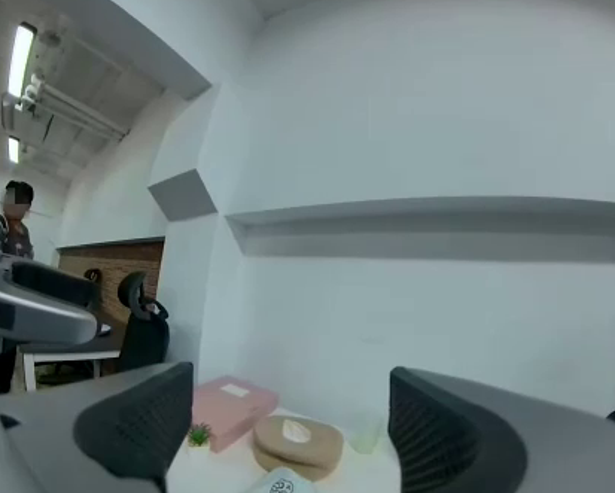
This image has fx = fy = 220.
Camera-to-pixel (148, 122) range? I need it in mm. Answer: 1819mm
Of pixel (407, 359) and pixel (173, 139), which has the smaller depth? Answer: pixel (407, 359)
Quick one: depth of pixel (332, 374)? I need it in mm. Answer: 737mm
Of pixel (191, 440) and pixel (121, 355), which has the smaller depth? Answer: pixel (191, 440)
